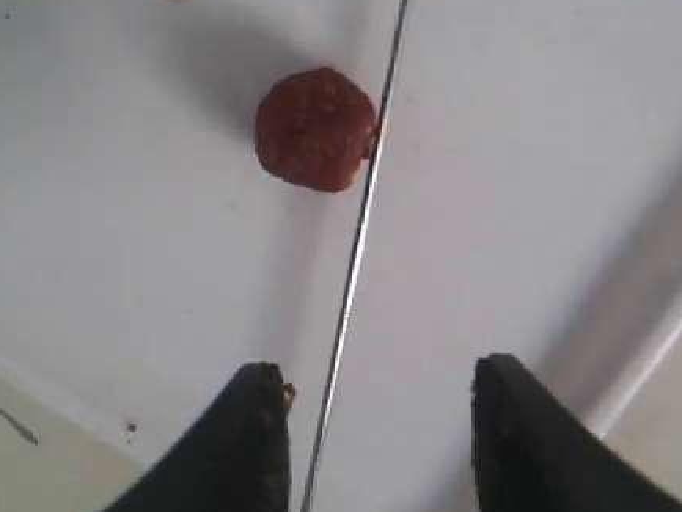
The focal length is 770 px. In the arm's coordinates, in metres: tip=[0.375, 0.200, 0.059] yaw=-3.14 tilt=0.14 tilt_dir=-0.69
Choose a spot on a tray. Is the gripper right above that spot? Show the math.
Tray: at (637, 55)
Where the gripper would land: (401, 266)
Gap right in the image: about 0.051 m
Gap up in the image: about 0.052 m
Image right, in the arm's axes = (cos(yaw), sin(yaw)) = (cos(-3.14), sin(-3.14)) = (-1.000, -0.002)
Image up, in the arm's axes = (-sin(yaw), cos(yaw)) = (0.002, -1.000)
Move = gap right * image right + gap up * image up = 0.051 * (-1.000, -0.002) + 0.052 * (0.002, -1.000) = (-0.051, -0.052) m
New position = tip + move = (0.375, 0.200) + (-0.051, -0.052) = (0.324, 0.148) m
Length of the move = sqrt((-0.051)^2 + (-0.052)^2) = 0.073 m
Lined up (within 0.02 m)? 0.073 >= 0.02, so no
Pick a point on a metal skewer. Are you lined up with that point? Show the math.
Metal skewer: at (357, 255)
Where the gripper would land: (401, 266)
Gap right in the image: about -0.010 m
Gap up in the image: about 0.003 m
Image right, in the arm's axes = (cos(yaw), sin(yaw)) = (cos(-3.14), sin(-3.14)) = (-1.000, -0.002)
Image up, in the arm's axes = (-sin(yaw), cos(yaw)) = (0.002, -1.000)
Move = gap right * image right + gap up * image up = -0.010 * (-1.000, -0.002) + 0.003 * (0.002, -1.000) = (0.010, -0.003) m
New position = tip + move = (0.375, 0.200) + (0.010, -0.003) = (0.385, 0.197) m
Length of the move = sqrt(0.010^2 + (-0.003)^2) = 0.010 m
Lined up (within 0.02 m)? 0.010 < 0.02, so yes
